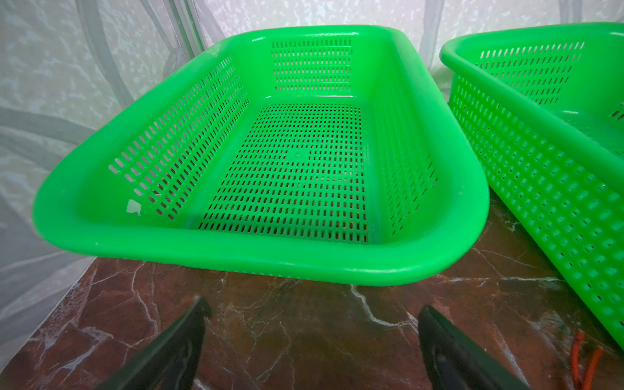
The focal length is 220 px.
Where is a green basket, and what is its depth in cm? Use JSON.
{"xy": [291, 161], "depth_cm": 28.0}
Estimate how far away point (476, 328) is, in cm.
15.4
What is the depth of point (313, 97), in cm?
38.5
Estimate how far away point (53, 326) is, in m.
0.174
